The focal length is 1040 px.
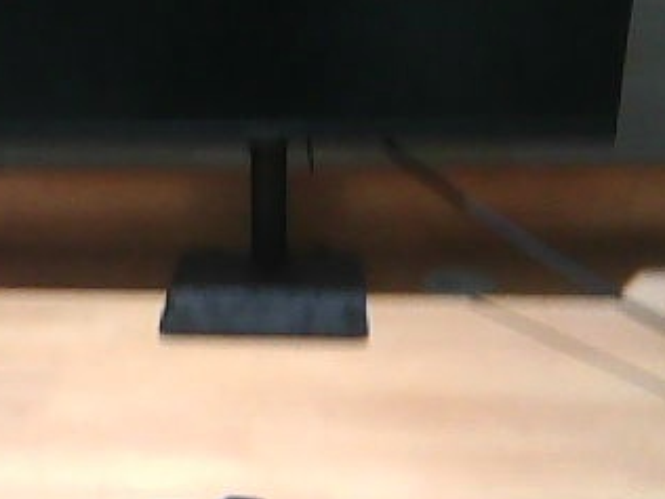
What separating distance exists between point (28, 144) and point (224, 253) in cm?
25.0

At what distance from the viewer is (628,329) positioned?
86.1cm

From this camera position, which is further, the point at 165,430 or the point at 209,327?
the point at 209,327

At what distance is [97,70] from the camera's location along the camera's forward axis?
79.8cm

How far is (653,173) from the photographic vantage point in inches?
39.86

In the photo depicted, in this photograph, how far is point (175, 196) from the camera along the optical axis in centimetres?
97.3

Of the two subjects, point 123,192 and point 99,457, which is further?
point 123,192

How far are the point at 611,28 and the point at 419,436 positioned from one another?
32.6cm

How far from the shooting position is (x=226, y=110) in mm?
813

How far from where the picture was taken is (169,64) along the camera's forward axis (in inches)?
31.46

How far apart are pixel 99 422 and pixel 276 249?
29.0 cm

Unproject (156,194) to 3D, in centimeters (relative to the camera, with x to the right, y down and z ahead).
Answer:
(-16.3, -5.2, 97.2)

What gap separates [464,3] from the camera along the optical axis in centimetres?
79.1

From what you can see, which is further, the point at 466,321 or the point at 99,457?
the point at 466,321

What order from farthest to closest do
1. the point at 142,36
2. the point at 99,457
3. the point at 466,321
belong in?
the point at 466,321 → the point at 142,36 → the point at 99,457

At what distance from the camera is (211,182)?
971mm

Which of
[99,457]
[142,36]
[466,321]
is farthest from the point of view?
[466,321]

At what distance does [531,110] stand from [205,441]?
350 millimetres

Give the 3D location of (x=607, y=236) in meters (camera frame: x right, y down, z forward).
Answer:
(0.253, -0.010, 1.023)

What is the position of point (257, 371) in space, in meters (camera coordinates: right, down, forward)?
(-0.056, 0.094, 0.800)

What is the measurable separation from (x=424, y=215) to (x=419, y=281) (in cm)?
8.3

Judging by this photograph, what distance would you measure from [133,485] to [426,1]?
40.7 centimetres

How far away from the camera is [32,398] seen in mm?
744
